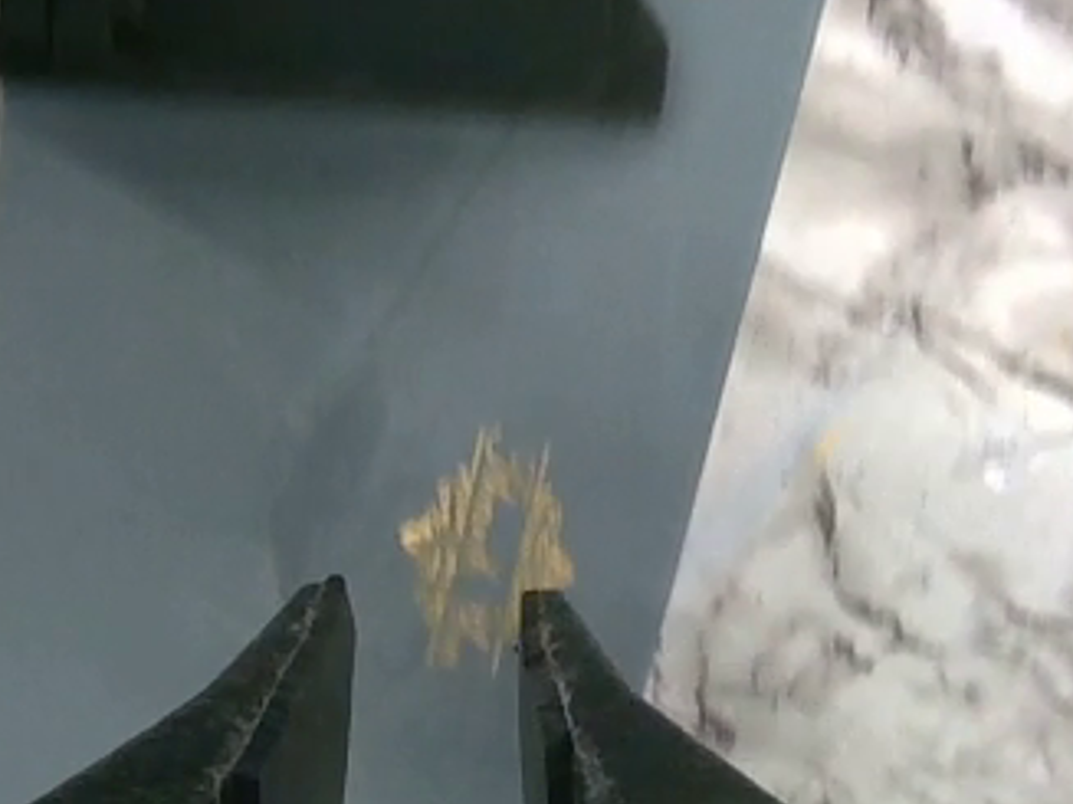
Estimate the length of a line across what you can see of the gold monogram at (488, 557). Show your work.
Actual span ≈ 2.8 cm
Edge pixels: (466, 464), (510, 649)
Span in pixels = √((510 - 466)² + (649 - 464)²) = 190 px
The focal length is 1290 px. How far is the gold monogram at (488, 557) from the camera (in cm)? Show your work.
Distance from the camera = focal length · actual span / span in pixels = 1290 · 2.8 / 190 = 19.0 cm
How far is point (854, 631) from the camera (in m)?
0.19
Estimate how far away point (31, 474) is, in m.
0.20
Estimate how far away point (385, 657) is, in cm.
19.4
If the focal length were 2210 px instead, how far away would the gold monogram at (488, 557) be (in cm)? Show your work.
Distance from the camera = focal length · actual span / span in pixels = 2210 · 2.8 / 190 = 32.6 cm
